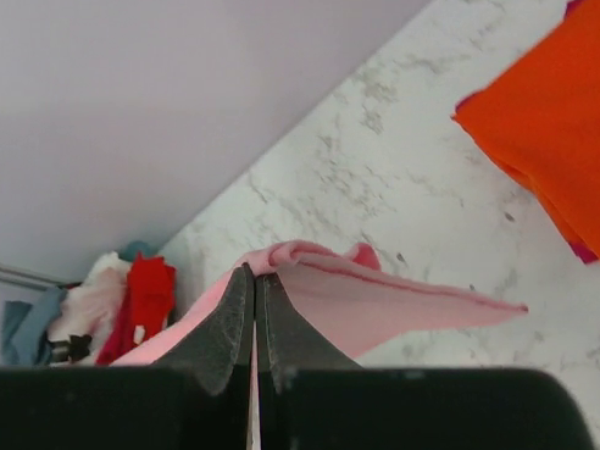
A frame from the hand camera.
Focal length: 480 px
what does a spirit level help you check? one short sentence it helps you check whether a surface is perfectly horizontal or vertical.
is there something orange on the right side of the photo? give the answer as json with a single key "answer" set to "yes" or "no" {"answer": "yes"}
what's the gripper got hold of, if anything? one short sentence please it's holding a pink piece of cloth.
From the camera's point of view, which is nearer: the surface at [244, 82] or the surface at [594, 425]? surface at [594, 425]
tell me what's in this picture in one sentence a dark gripper has hold of a pink piece of fabric over a white marbled surface, with an orange cloth on the right and a pile of colourful fabric on the left.
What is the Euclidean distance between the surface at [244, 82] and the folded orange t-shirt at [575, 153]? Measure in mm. 459
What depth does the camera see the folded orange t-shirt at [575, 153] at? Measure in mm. 414
